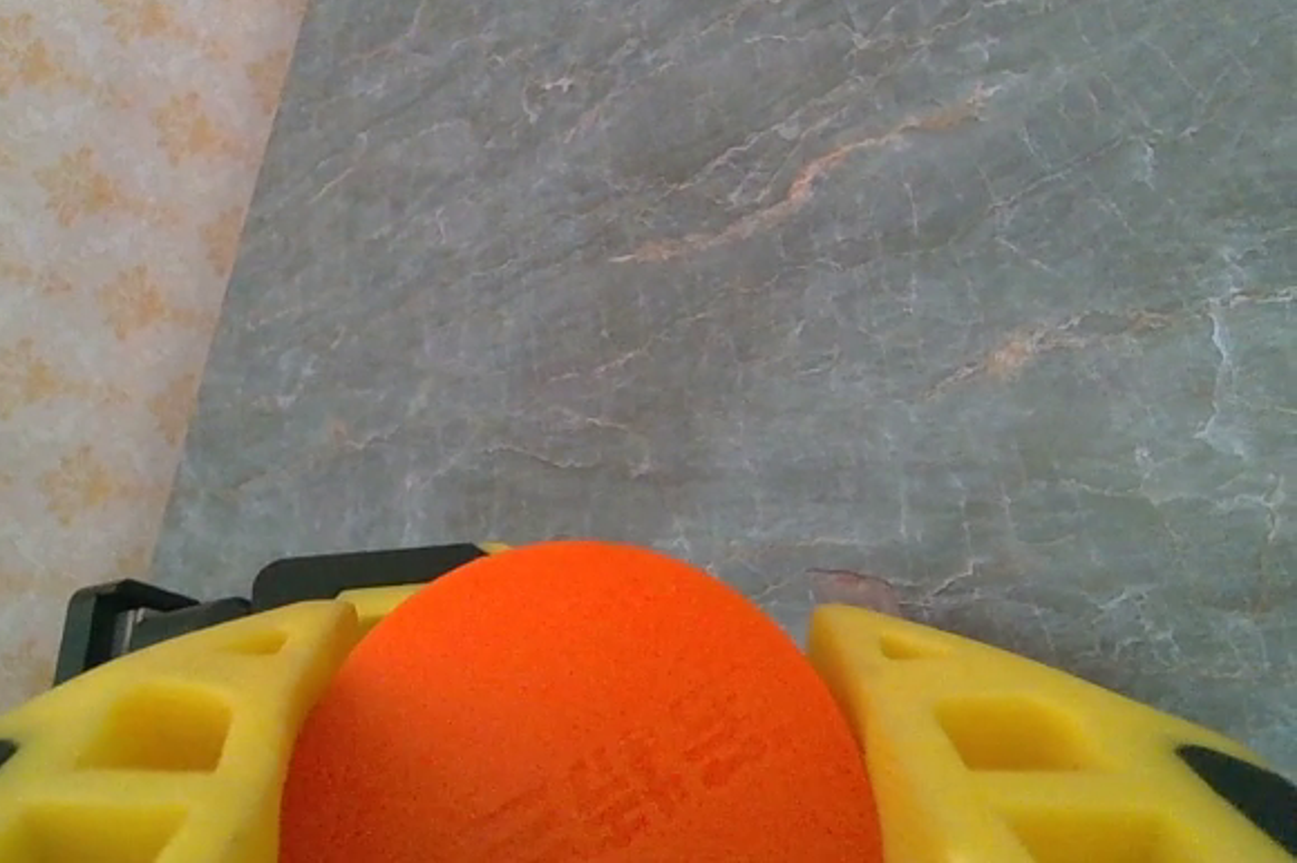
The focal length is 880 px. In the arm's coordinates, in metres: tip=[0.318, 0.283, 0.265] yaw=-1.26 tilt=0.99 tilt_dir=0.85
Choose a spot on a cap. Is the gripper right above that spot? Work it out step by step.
Cap: pixel (573, 754)
Spot straight below the gripper: (593, 647)
Gap right in the picture ~ 0.012 m (measured in the arm's xy plane; from this camera angle, the point appears left of the landing spot)
Gap up in the picture ~ -0.008 m
Picture right, in the arm's axes = (cos(yaw), sin(yaw)) = (cos(-1.26), sin(-1.26)) = (0.306, -0.952)
Picture up, in the arm's axes = (-sin(yaw), cos(yaw)) = (0.952, 0.306)
Move = gap right * picture right + gap up * picture up = 0.012 * (0.306, -0.952) + (-0.008) * (0.952, 0.306) = (-0.004, -0.014) m
New position = tip + move = (0.318, 0.283) + (-0.004, -0.014) = (0.314, 0.269) m
Length of the move = sqrt((-0.004)**2 + (-0.014)**2) = 0.015 m
Lined up (within 0.02 m)? 0.015 < 0.02, so yes
